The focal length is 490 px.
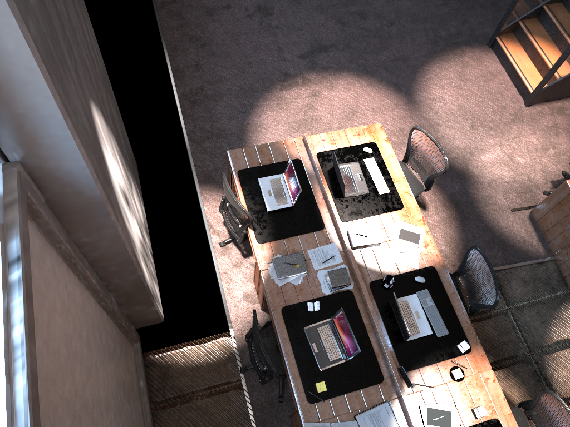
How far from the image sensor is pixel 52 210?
2.61 meters

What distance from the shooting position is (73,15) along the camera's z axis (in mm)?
2911

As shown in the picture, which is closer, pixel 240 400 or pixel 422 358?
pixel 422 358

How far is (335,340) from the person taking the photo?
14.1ft

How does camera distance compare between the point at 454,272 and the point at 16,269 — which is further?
the point at 454,272

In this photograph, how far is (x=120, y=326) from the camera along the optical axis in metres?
4.19

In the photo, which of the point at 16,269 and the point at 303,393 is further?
the point at 303,393

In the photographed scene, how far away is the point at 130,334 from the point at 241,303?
46.0 inches

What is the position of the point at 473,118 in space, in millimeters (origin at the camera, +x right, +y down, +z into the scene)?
(2525, -1275, 6595)

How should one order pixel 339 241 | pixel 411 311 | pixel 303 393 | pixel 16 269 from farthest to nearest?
pixel 339 241 > pixel 411 311 > pixel 303 393 > pixel 16 269

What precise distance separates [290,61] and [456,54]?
2.43 metres

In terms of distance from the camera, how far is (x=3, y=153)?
2.19 metres

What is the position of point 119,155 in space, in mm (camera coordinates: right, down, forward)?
(-1313, -463, 3928)

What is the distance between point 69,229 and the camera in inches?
112

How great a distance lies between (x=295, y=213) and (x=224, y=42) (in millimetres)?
3221

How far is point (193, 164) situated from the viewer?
19.2 ft

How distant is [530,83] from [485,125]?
0.91m

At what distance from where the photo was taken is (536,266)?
18.5ft

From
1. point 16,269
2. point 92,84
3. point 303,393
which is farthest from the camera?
point 303,393

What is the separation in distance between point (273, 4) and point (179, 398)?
18.2 feet

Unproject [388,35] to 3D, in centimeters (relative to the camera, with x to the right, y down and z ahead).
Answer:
(151, -258, 717)

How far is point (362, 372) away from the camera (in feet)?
13.8

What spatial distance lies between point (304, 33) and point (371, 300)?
167 inches
